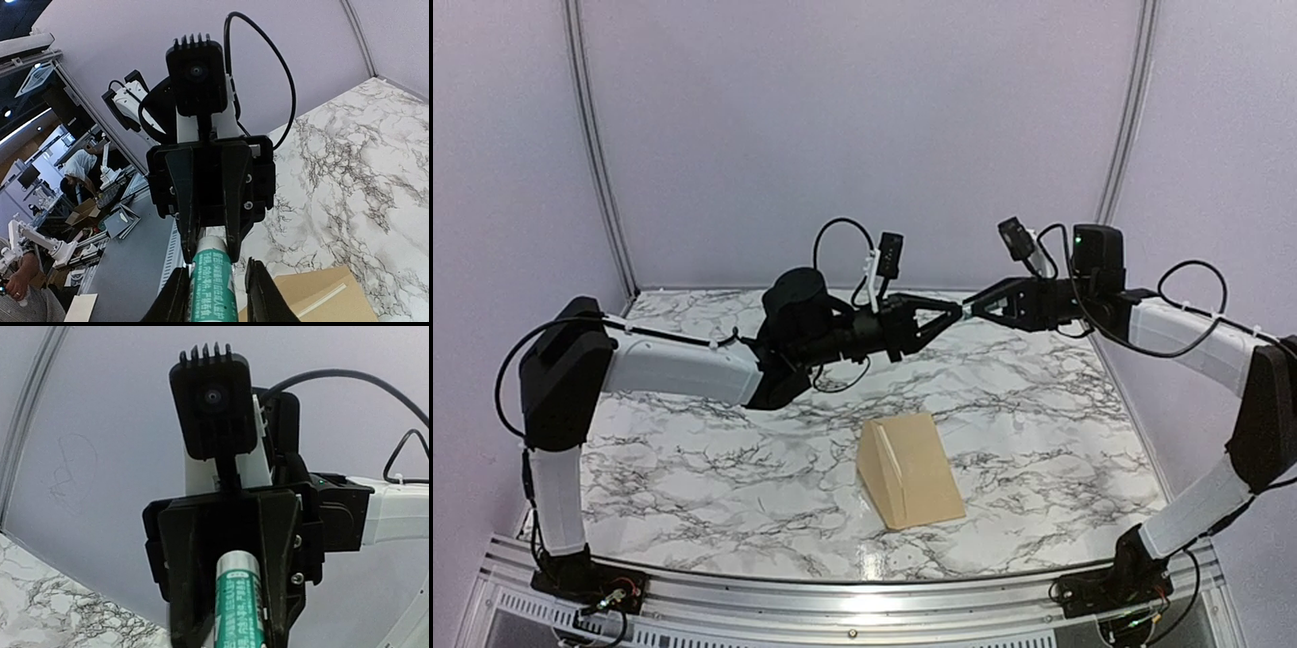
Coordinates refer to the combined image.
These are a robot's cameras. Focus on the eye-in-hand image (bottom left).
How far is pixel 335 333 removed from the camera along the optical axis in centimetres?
51.0

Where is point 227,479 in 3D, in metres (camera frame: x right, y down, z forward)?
(0.007, -0.004, 0.182)

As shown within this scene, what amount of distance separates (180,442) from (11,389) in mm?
365

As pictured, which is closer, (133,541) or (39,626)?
(39,626)

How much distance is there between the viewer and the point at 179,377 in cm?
13.9

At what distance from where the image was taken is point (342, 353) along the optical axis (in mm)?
512

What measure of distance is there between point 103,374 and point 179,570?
0.555m

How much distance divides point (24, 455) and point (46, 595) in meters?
0.315

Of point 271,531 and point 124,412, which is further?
point 124,412

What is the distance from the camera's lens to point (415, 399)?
500 mm

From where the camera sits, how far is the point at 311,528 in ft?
0.573

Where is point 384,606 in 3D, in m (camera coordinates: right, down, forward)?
(0.341, 0.240, 0.564)

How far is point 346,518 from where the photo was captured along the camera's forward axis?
0.243 m

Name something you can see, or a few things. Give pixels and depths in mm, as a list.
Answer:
- green-labelled glue stick [241, 629]: 100 mm

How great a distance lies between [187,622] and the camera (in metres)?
0.110

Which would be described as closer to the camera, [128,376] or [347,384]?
[347,384]

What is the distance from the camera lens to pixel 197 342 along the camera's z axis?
549mm

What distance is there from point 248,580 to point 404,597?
601 millimetres
